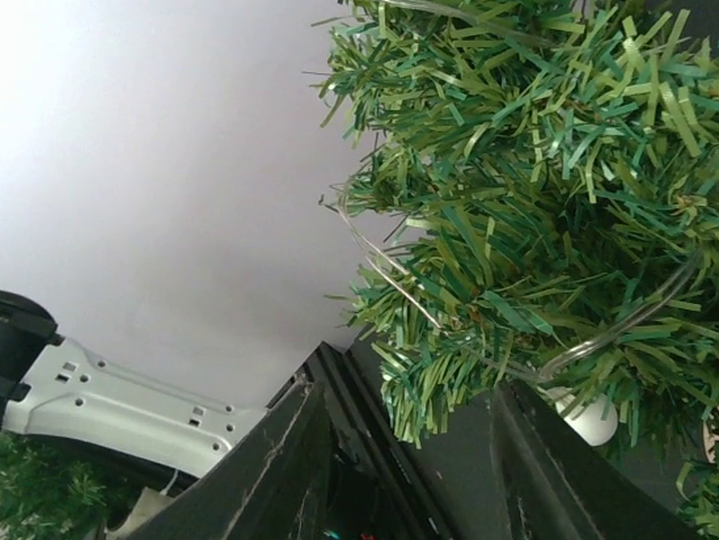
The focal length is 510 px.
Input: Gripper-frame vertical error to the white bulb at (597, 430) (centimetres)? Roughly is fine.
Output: The TCP, moving up or down in the gripper's own frame to center on the white bulb at (597, 430), needs to go 4 cm down.
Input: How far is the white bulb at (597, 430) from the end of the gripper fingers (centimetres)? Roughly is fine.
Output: The distance from the fingertips to the white bulb at (597, 430) is 7 cm.
